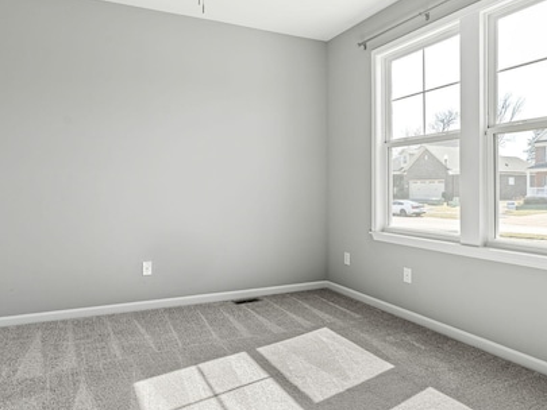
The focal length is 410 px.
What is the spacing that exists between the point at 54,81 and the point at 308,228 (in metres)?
2.77

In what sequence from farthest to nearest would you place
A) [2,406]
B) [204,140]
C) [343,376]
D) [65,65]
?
1. [204,140]
2. [65,65]
3. [343,376]
4. [2,406]

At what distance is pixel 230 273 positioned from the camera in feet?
13.2

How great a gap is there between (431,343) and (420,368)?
1.49 ft

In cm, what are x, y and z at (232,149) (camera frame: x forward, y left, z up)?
(399, 41, 56)

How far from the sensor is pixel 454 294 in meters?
3.05

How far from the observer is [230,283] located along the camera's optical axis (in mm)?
4015

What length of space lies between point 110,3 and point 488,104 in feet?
10.2

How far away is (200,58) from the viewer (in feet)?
12.4

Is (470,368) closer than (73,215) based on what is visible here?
Yes

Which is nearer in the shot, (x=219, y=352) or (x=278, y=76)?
(x=219, y=352)

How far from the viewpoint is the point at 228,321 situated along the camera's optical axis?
337 centimetres

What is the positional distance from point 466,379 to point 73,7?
3901mm

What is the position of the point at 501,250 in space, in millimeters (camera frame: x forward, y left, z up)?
(2741, -1477, -289)

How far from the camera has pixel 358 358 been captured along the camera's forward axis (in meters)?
2.70

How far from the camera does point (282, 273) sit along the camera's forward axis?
4.28 m

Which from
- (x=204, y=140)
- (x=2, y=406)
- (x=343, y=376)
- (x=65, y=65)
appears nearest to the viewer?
(x=2, y=406)

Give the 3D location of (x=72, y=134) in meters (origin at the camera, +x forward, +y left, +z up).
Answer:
(3.30, 1.68, 0.59)

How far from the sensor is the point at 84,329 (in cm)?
311

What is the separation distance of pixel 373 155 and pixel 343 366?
1.95 m

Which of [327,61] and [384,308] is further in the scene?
[327,61]

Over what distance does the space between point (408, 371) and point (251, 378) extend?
93 centimetres

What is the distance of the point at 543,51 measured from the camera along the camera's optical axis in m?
2.49
